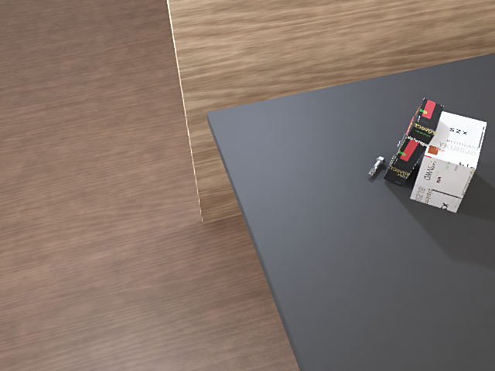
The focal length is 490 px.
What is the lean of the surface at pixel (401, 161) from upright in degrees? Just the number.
0
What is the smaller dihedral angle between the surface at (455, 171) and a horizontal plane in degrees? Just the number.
90
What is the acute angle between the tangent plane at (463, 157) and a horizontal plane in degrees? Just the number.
0
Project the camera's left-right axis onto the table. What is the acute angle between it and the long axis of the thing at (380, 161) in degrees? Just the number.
54
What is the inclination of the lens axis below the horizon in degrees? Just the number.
47
